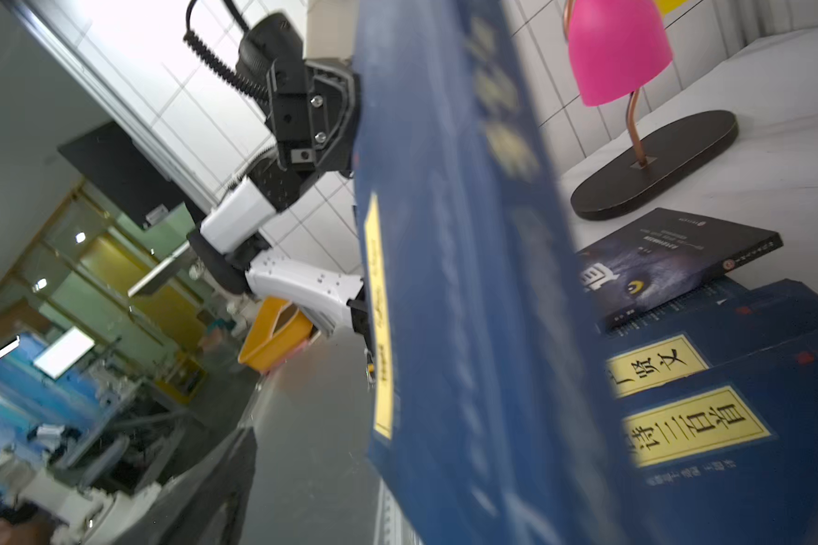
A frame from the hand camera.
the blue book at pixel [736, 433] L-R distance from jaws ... Right: 230 millimetres
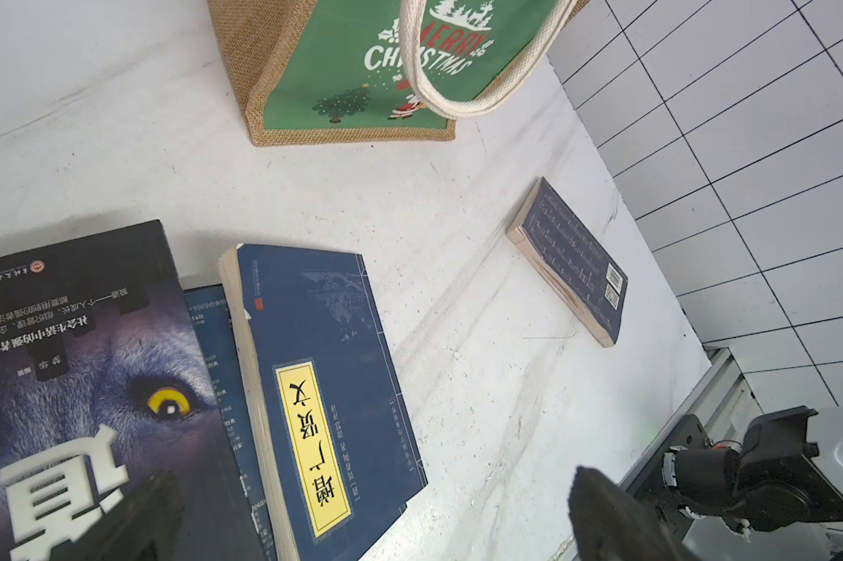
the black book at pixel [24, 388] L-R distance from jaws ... Left: 167 millimetres
